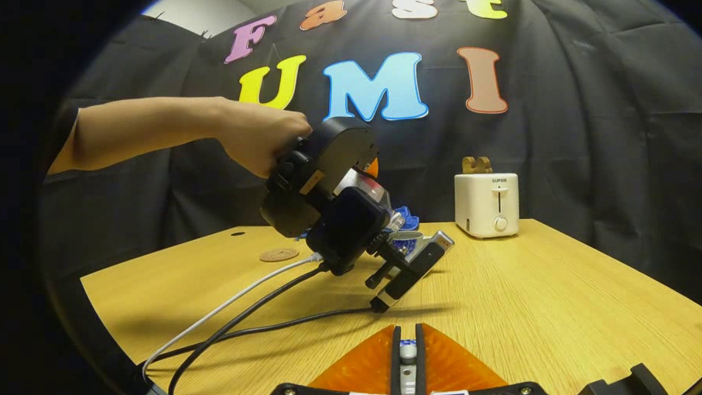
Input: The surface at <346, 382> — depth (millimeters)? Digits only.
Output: 76
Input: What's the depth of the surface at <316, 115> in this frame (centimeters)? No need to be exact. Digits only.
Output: 79
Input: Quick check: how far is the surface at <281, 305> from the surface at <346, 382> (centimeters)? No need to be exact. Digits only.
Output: 24
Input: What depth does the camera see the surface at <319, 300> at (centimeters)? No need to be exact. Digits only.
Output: 30
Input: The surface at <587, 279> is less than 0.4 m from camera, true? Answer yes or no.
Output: yes
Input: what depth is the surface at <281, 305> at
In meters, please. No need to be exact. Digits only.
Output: 0.29
